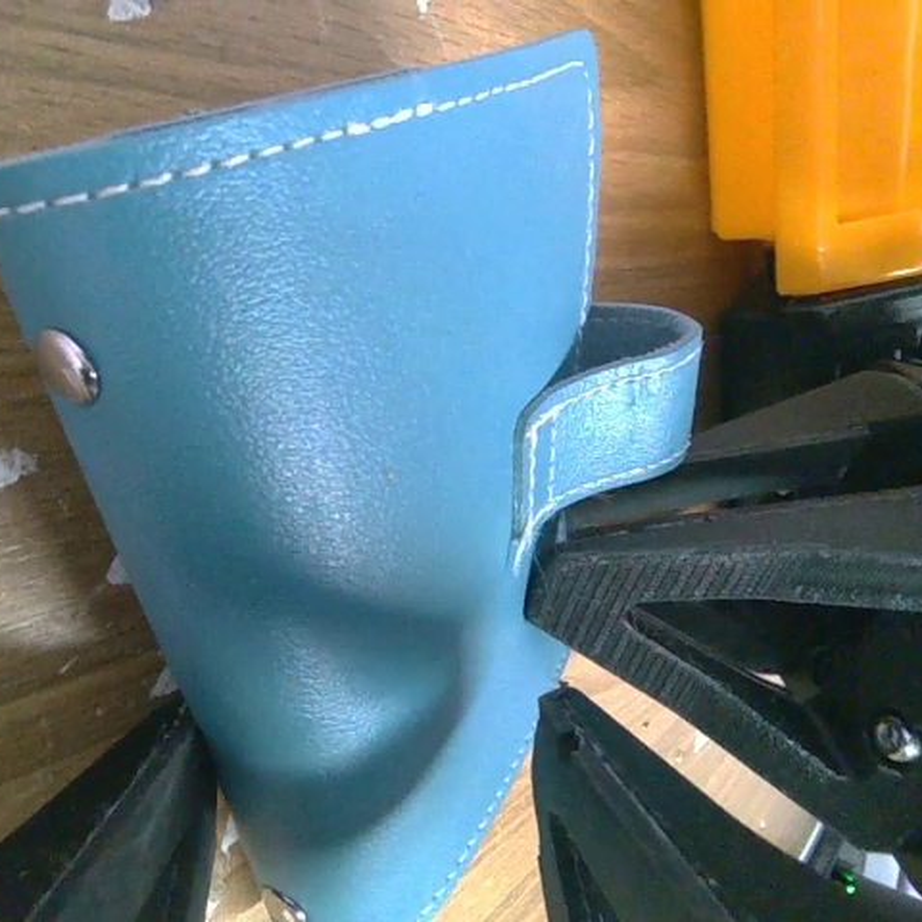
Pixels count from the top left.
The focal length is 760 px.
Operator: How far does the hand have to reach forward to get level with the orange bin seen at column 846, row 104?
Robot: 9.5 centimeters
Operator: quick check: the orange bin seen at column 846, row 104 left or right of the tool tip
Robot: right
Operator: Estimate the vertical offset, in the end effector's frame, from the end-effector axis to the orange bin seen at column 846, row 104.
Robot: up by 7.4 centimeters
